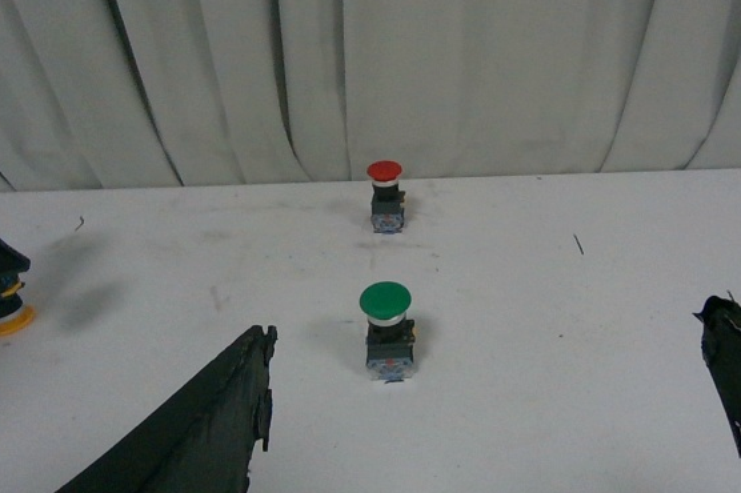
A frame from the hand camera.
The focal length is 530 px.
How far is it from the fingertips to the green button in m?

0.300 m in a straight line.

